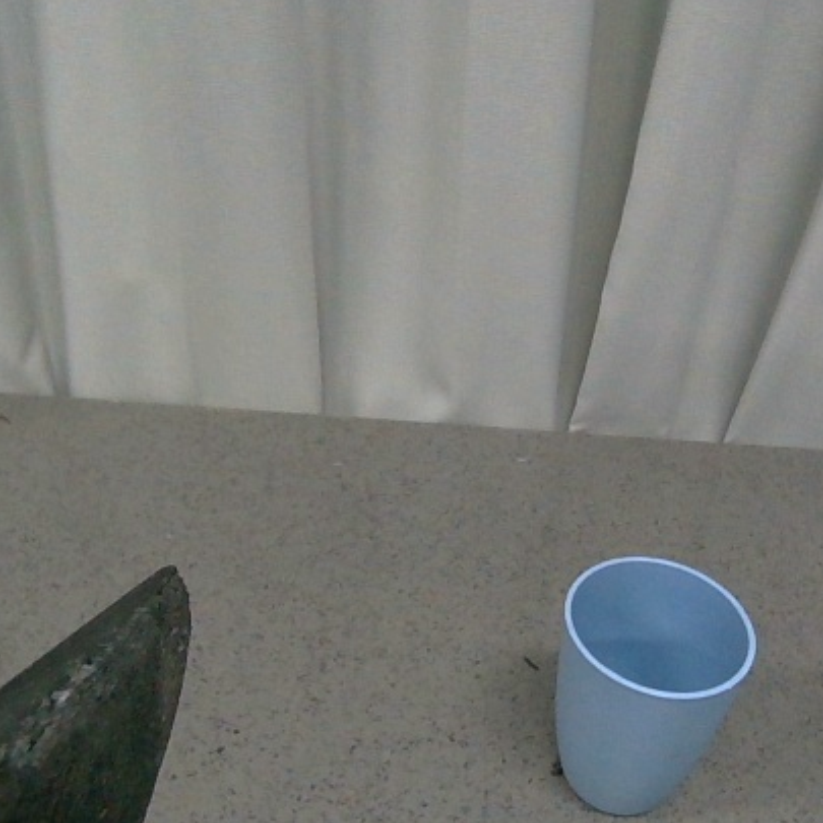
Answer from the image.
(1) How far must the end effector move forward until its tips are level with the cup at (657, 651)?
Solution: 8.3 inches
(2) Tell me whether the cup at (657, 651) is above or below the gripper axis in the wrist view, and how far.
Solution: Down: 8.4 inches
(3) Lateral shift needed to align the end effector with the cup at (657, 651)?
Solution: Right: 3.6 inches
